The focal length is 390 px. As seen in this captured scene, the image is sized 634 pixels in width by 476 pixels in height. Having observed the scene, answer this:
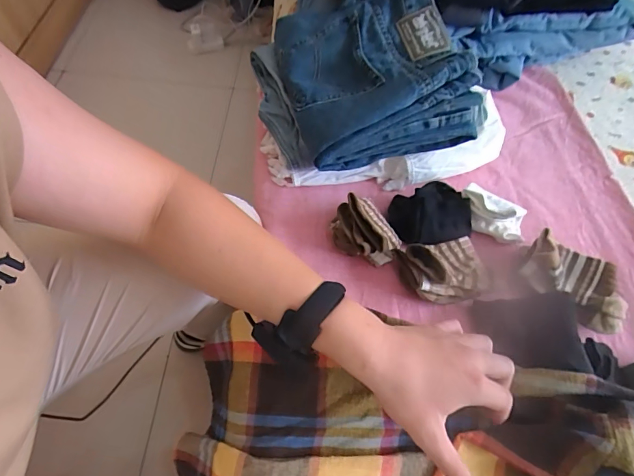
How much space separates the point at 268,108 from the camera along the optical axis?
23.07 inches

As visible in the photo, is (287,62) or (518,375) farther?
(287,62)

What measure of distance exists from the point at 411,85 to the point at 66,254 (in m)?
0.454

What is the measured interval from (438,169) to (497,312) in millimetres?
210

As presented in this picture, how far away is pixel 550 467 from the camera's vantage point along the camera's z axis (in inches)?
15.21

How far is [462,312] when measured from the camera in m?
0.505

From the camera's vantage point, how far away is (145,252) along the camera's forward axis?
14.14 inches

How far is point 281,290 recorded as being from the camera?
0.351 m

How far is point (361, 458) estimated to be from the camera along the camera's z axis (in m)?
0.391

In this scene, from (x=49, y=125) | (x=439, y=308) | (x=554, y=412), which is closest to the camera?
(x=49, y=125)

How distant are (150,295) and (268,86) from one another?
0.370m

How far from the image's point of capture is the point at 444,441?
34.9 cm

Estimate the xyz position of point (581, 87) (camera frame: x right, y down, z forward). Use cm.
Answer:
(49.4, -28.4, 77.1)

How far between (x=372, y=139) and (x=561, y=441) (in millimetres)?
371

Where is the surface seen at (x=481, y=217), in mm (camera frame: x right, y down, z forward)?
(223, -30, 554)

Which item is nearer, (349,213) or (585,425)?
(585,425)

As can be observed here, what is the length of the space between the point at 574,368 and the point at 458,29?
58.3 cm

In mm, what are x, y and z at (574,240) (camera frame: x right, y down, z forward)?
(366, 2, 589)

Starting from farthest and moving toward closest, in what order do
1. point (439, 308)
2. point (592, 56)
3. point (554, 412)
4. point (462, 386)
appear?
point (592, 56) → point (439, 308) → point (554, 412) → point (462, 386)

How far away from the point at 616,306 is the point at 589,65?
1.827ft

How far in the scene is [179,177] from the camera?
0.341m

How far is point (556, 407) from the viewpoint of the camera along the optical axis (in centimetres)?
41.6
